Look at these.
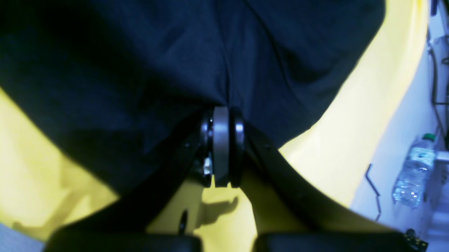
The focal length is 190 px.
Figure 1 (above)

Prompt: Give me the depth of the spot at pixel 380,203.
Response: approx. 47.5 cm

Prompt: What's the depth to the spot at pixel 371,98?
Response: approx. 33.4 cm

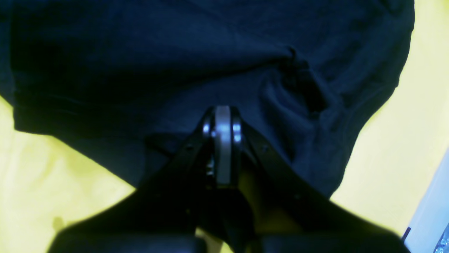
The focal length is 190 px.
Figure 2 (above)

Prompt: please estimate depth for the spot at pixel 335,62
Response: approx. 17.9 cm

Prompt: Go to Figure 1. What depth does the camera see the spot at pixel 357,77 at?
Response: approx. 29.3 cm

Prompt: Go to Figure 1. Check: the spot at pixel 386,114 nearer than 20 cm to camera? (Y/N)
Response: N

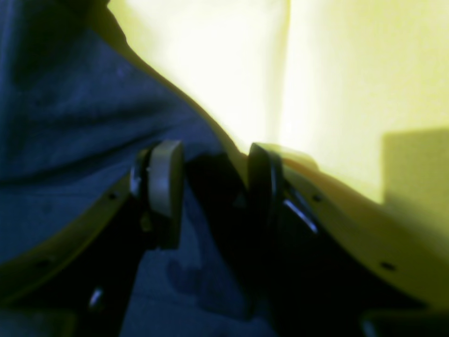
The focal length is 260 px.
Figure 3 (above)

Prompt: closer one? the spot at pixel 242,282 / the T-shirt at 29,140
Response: the spot at pixel 242,282

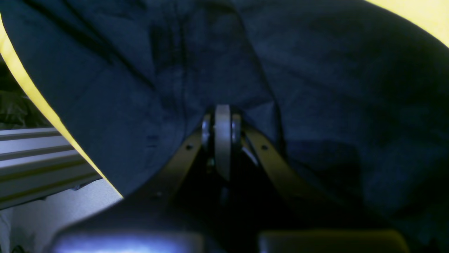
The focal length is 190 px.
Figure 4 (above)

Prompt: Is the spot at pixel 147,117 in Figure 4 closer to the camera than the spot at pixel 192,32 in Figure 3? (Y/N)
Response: N

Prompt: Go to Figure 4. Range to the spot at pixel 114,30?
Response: approx. 16.0 cm

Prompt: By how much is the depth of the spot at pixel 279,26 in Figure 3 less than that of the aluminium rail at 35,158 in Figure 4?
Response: 7.3 cm

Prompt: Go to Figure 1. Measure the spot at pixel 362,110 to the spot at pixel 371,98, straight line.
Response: approx. 3.2 cm

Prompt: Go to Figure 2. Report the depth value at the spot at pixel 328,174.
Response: approx. 17.9 cm

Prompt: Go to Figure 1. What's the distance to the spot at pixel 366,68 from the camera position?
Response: approx. 30.6 cm

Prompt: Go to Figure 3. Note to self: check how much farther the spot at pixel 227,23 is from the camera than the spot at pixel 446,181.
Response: approx. 2.6 cm

